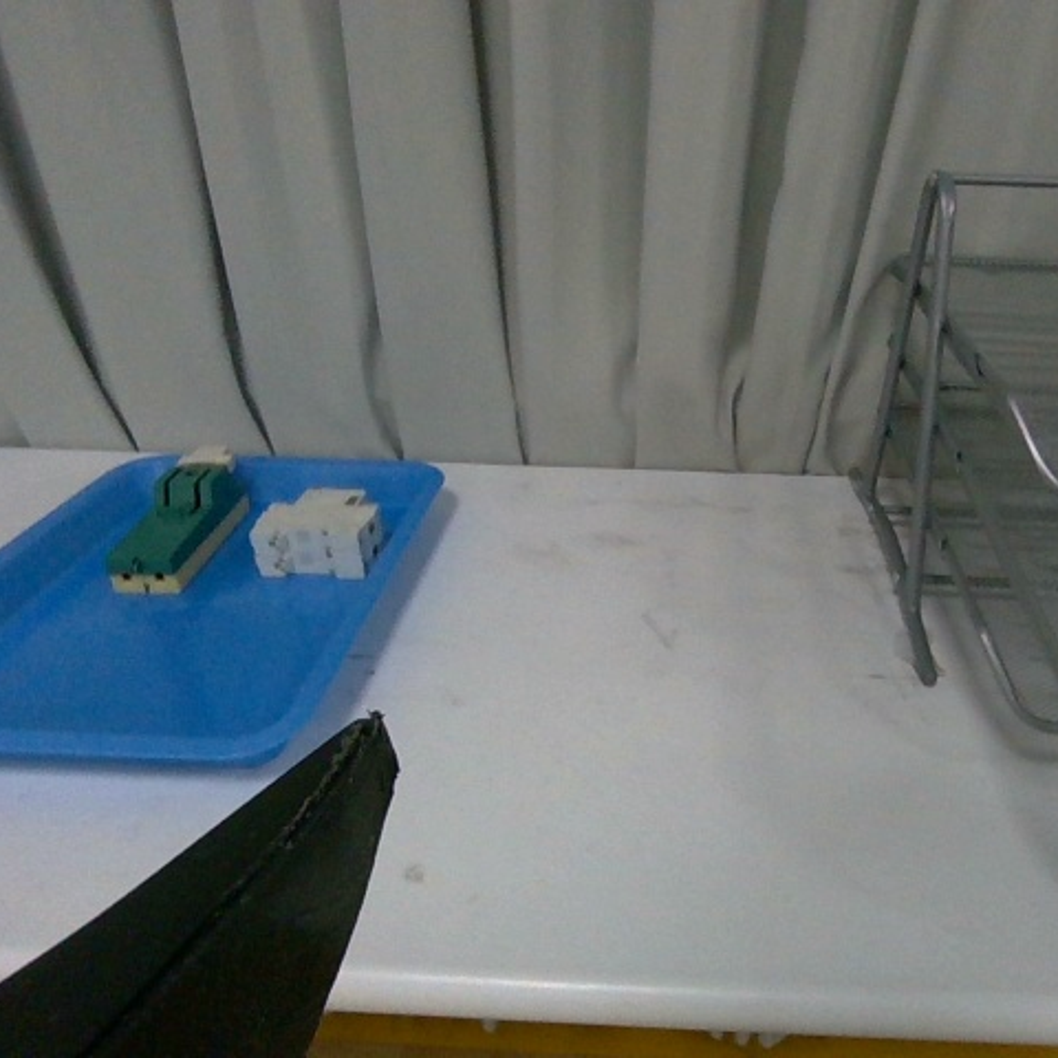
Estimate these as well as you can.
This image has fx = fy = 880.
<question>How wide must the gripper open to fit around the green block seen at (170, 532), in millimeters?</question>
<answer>~53 millimeters</answer>
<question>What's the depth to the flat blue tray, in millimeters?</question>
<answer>~522 millimeters</answer>
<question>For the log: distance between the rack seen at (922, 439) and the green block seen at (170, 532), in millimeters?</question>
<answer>~495 millimeters</answer>
